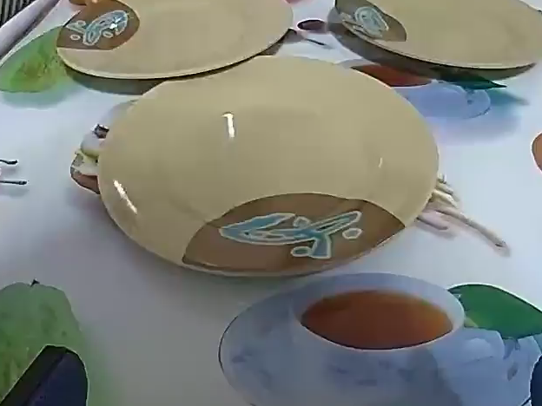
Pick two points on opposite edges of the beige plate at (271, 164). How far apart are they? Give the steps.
True span: about 14.8 cm
Edge pixels: (98, 166), (437, 166)
Span in pixels = 437 - 98 = 339 px
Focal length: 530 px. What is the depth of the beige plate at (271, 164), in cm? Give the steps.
Distance from the camera = focal length * true span / span in pixels = 530 * 14.8 / 339 = 23.1 cm
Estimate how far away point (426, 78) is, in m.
0.302
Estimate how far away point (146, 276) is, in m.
0.196
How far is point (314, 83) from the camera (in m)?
0.273
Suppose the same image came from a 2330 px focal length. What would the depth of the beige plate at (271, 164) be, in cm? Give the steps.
Distance from the camera = focal length * true span / span in pixels = 2330 * 14.8 / 339 = 101.7 cm
